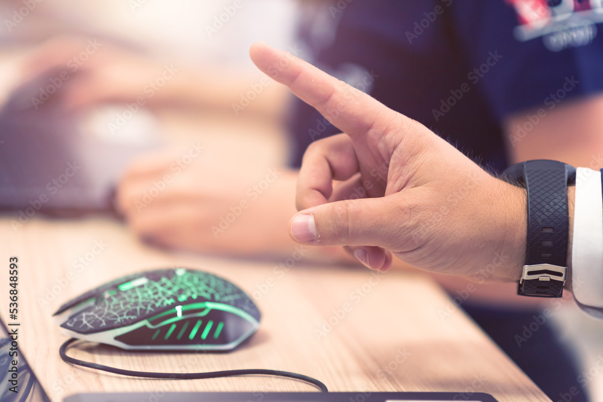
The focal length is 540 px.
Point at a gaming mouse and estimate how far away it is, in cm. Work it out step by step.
Position in the image: (164, 313)
Edge pixels: (53, 314), (258, 311)
Apparent size = √((258 − 53)² + (314 − 311)²) = 205 px
Actual size ≈ 10.5 cm
Depth = focal length × actual size / apparent size = 540 × 10.5 / 205 = 27.7 cm
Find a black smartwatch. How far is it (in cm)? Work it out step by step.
Position in the image: (545, 225)
Edge pixels: (543, 159), (545, 296)
Apparent size = √((545 − 543)² + (296 − 159)²) = 137 px
Actual size ≈ 7.0 cm
Depth = focal length × actual size / apparent size = 540 × 7.0 / 137 = 27.6 cm
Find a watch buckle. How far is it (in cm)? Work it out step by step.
Position in the image: (544, 273)
Edge pixels: (521, 273), (567, 273)
Apparent size = 567 − 521 = 46 px
Actual size ≈ 2.3 cm
Depth = focal length × actual size / apparent size = 540 × 2.3 / 46 = 27.0 cm
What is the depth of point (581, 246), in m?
0.27
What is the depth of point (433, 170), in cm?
27.0
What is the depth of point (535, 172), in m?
0.28
